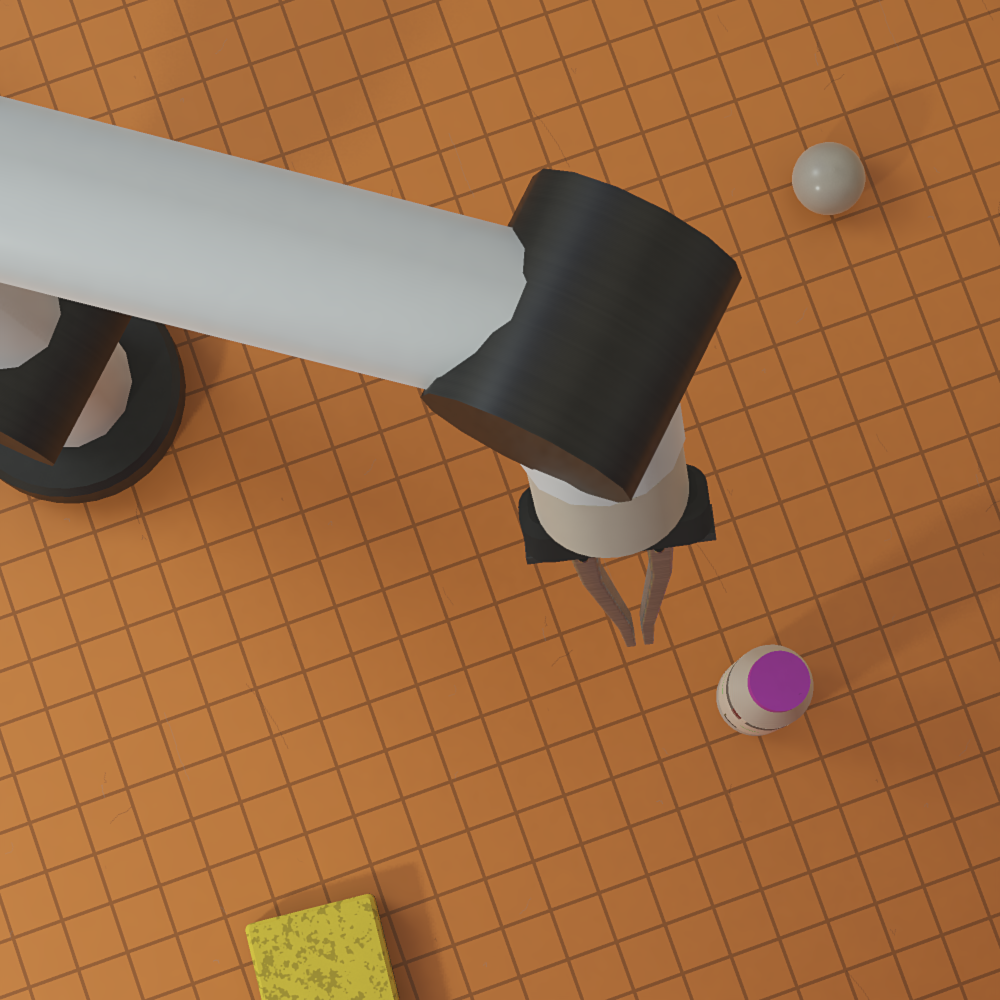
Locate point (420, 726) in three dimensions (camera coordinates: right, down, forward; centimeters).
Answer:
(-4.3, 12.2, 147.1)

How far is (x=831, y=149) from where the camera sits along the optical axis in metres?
1.478

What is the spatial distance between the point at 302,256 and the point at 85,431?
0.403m

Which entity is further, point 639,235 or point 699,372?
point 699,372

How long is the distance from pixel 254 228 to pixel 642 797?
1.705 ft

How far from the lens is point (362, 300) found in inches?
41.63

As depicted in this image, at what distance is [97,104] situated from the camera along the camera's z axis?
151.6 cm

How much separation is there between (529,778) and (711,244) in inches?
18.71

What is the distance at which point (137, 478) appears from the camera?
147.6cm

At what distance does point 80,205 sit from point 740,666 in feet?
1.577

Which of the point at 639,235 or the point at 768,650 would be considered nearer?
the point at 639,235

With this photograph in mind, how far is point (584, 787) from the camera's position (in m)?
1.467

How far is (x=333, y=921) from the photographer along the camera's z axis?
1429mm

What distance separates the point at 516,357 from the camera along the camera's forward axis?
1054 millimetres

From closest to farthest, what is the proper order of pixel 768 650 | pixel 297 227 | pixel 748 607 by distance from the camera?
pixel 297 227 → pixel 768 650 → pixel 748 607

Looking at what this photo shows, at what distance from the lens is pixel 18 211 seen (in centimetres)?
104.6

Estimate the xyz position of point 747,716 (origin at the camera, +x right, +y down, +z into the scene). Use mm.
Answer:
(125, 110, 1382)
